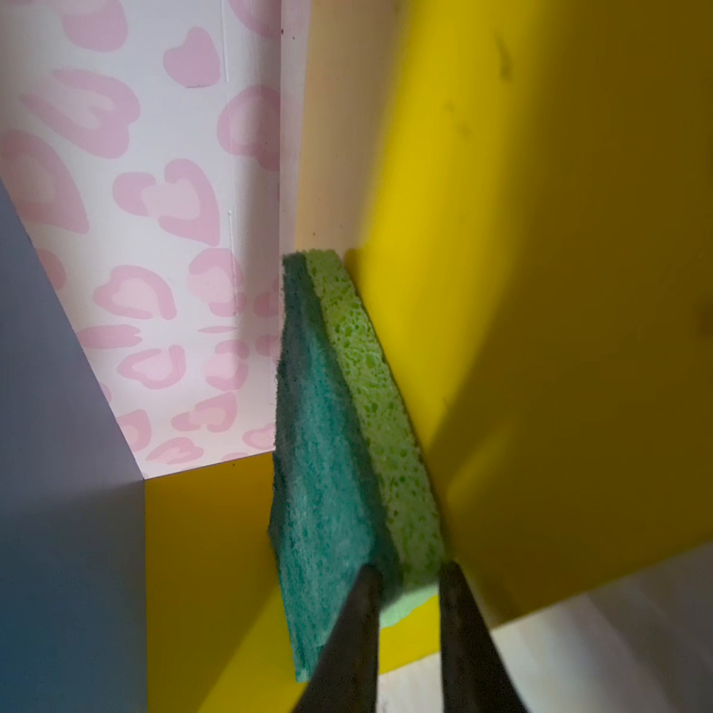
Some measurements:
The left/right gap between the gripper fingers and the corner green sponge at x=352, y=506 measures 1.5 cm to the left.
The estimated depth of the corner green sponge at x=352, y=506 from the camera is 11.7 cm.
